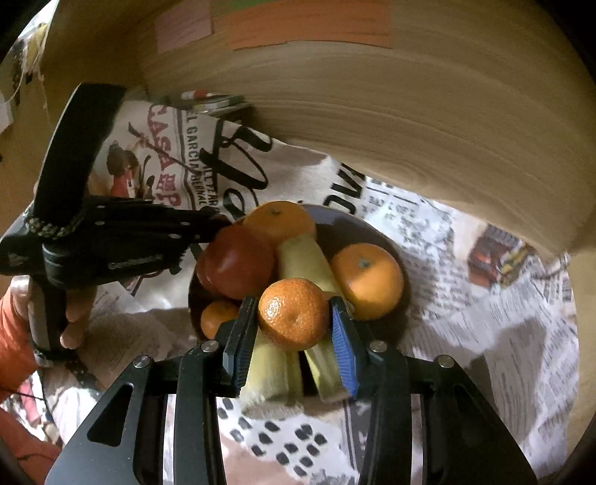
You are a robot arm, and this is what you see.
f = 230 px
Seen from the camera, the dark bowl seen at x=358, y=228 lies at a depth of 233 mm.
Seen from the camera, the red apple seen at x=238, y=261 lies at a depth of 137 mm.
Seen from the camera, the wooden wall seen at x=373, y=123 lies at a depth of 221 mm.
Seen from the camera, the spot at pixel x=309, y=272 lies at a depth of 145 mm.
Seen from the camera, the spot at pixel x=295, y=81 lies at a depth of 224 mm.
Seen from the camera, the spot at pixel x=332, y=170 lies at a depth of 253 mm.
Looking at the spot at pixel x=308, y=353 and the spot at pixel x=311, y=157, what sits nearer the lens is the spot at pixel x=308, y=353.
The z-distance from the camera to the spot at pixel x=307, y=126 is 264 mm.
